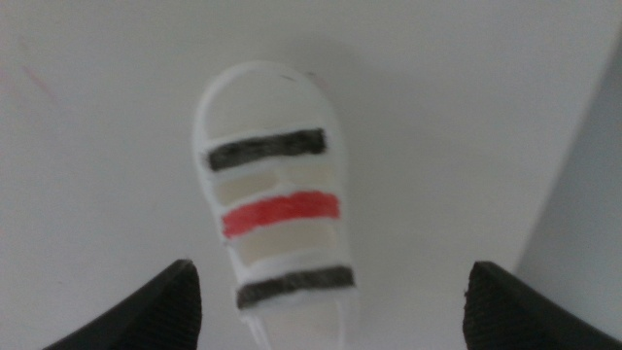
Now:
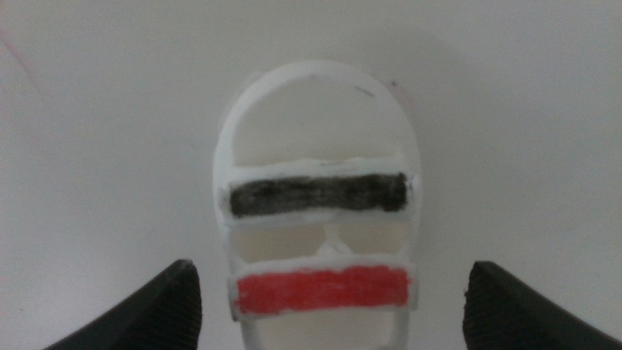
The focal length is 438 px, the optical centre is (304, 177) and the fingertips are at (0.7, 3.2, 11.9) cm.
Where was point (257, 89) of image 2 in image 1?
[214, 86]
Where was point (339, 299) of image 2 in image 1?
[290, 213]
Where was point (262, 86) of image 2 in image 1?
[218, 83]
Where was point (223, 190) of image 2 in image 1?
[202, 153]
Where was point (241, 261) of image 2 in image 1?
[223, 205]
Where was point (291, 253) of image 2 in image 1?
[255, 190]
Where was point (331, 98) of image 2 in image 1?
[264, 87]
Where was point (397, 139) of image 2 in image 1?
[316, 109]
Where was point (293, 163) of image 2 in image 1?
[248, 131]
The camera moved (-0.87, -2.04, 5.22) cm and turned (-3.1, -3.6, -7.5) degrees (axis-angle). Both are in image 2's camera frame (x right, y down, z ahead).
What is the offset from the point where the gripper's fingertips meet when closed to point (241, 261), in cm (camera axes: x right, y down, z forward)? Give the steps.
Same point in image 1: (223, 205)
Lens distortion: small
Without the rotation = (223, 205) rotated by (3.1, 3.6, 7.5) degrees = (250, 172)
Shift in y = 172 − 261 = -89 px
Pixels from centre = 172 − 177 = -5 px
Depth = (focal length × move down − pixels from centre × move ahead) / shift = (438 × (-2.04) − (-5) × 5.22) / (-89) = (-893.52 − (-26.1)) / (-89) = -867.42 / (-89) = 9.7 cm
Right of the camera = (x − centre x) × depth / focal length = (241 − 304) × 9.7 / 438 = -1.4 cm
Down from the camera = (y − centre y) × depth / focal length = (261 − 177) × 9.7 / 438 = 1.9 cm
Offset = (right, down, depth) − fingertips = (-1.4, 1.9, 9.7) − (0.7, 3.2, 11.9) = (-2.1, -1.3, -2.2) cm
If I closed now, would that point be between the fingertips? no
